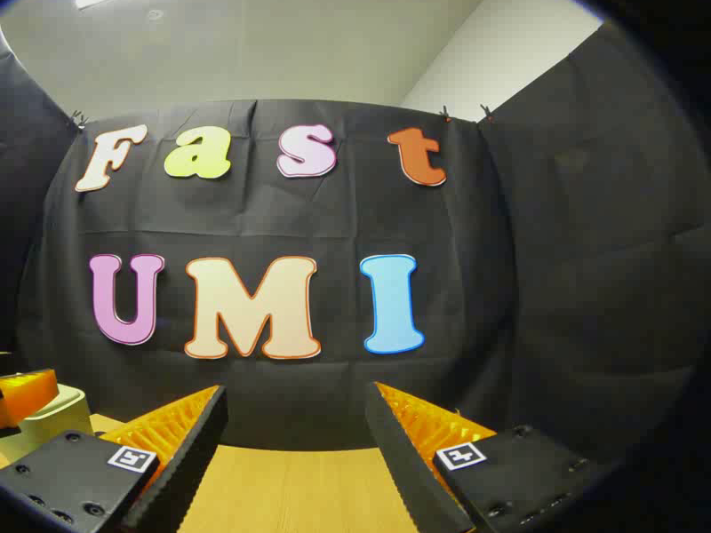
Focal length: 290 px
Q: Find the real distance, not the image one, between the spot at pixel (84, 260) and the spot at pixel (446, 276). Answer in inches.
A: about 44.0 in
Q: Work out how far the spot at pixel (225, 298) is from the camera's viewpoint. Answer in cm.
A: about 67.2 cm
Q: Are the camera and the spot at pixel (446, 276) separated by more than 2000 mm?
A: no
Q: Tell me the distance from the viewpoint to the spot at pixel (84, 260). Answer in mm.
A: about 575 mm
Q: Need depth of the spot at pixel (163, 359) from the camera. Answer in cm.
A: about 58.9 cm
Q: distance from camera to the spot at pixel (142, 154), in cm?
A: about 72.5 cm
